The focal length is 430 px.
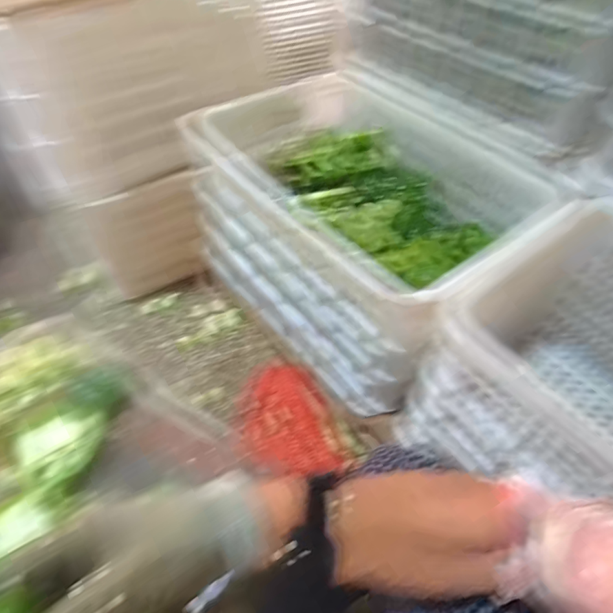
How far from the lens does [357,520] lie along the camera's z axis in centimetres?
27.3

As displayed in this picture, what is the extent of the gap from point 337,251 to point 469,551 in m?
0.344

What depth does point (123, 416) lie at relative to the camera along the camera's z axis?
0.505 m

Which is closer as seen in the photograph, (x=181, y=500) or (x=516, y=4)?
(x=181, y=500)

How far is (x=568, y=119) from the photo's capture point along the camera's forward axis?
24.89 inches

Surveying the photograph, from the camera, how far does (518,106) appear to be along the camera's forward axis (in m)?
0.699

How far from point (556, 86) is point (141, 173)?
73.4cm

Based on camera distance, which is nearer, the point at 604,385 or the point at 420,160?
the point at 604,385

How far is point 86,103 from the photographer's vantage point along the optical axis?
2.602ft

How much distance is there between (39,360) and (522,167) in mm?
749

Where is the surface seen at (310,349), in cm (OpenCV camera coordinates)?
(0.7, 7.3, 74.1)

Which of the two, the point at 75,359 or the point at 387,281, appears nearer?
the point at 387,281

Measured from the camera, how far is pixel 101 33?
75.0 centimetres

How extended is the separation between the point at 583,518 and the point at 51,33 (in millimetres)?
951

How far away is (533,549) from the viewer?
0.836 feet

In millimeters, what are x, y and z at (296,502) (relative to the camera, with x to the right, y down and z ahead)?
(-6, 115, 255)

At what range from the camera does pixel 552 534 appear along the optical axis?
253mm

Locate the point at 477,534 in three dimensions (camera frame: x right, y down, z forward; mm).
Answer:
(109, 145, 275)

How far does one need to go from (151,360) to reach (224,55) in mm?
615

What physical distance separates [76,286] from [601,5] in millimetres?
1091

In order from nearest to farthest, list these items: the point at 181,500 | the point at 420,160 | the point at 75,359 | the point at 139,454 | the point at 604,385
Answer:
the point at 181,500
the point at 139,454
the point at 75,359
the point at 604,385
the point at 420,160

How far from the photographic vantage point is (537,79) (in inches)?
25.07

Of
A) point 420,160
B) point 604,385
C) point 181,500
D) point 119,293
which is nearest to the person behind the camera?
point 181,500
